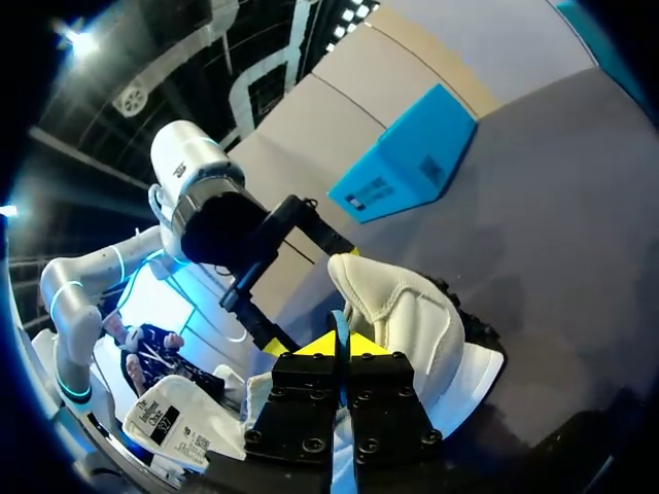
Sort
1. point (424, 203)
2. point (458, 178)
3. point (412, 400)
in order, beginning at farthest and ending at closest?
1. point (424, 203)
2. point (458, 178)
3. point (412, 400)

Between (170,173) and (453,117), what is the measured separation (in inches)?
20.75

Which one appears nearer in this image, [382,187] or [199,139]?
[199,139]

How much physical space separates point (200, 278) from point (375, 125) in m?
2.174

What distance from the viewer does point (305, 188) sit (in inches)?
72.98

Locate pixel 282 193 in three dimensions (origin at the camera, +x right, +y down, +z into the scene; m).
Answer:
(-0.537, -0.518, 1.796)

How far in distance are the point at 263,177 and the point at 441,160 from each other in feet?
5.716

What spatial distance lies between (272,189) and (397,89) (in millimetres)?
1503

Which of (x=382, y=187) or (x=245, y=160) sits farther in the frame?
(x=245, y=160)

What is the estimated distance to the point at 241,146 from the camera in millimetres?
1698

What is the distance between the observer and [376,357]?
8.5 centimetres

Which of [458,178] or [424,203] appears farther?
[424,203]

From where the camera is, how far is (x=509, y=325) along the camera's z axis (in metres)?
0.116

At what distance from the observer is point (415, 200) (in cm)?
38.6

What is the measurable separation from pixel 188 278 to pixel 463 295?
213.1 cm

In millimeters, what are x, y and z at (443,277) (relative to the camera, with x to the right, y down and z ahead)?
(107, 26, 216)

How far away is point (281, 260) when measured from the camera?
5.883 ft

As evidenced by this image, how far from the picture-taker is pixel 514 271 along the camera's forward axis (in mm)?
139

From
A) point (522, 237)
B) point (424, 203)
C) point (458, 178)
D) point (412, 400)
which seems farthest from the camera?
point (424, 203)

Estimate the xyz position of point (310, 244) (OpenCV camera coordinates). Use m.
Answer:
(-0.291, -0.075, 1.861)

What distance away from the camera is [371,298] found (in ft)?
0.338

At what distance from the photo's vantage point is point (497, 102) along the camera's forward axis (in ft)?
4.389

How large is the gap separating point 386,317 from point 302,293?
0.637m
